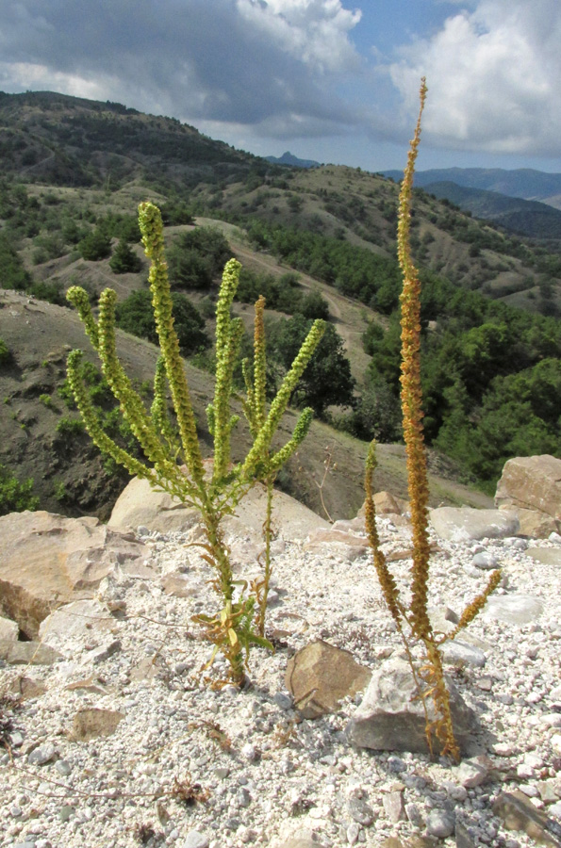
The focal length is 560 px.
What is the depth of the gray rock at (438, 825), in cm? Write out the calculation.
Endpoints: (440, 809), (440, 838)
Real size ≈ 14.7 cm
Size in the image = 838 - 809 = 29 px
Depth = focal length * real size / size in the image = 560 * 14.7 / 29 = 283.9 cm
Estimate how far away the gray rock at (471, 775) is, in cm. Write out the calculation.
Endpoints: (455, 773), (489, 773)
Real size ≈ 18.9 cm
Size in the image = 489 - 455 = 34 px
Depth = focal length * real size / size in the image = 560 * 18.9 / 34 = 311.3 cm
